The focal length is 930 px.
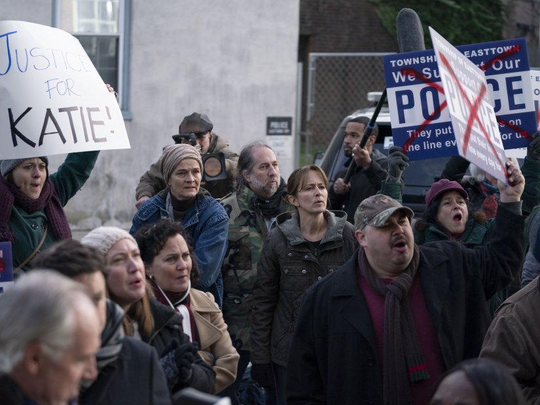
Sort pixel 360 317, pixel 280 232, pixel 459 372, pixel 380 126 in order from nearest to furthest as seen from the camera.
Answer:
pixel 459 372 < pixel 360 317 < pixel 280 232 < pixel 380 126

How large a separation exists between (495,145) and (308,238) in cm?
138

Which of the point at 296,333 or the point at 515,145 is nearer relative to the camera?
the point at 296,333

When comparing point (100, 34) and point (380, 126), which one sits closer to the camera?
point (380, 126)

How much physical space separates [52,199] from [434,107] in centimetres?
249

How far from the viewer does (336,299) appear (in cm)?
441

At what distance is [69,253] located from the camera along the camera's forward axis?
3.24m

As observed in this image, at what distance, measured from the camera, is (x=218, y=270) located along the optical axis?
18.9 feet

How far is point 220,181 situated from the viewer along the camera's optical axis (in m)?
7.63

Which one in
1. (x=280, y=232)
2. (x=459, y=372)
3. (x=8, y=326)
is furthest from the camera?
(x=280, y=232)

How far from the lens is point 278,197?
21.0 ft

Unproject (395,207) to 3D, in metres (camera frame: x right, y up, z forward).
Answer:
(0.59, -0.02, 4.46)

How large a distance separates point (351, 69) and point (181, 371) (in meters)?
16.3

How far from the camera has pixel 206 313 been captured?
445 centimetres

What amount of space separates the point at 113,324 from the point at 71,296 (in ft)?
2.34

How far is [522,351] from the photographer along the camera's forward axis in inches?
157

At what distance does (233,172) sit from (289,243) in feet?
7.10

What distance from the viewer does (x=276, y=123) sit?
12.5m

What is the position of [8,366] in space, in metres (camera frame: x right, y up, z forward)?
(-0.67, -0.42, 2.39)

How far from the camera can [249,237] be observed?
6.20 metres

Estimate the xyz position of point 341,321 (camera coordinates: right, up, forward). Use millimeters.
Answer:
(332, -555, 4361)

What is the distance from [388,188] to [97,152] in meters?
1.79
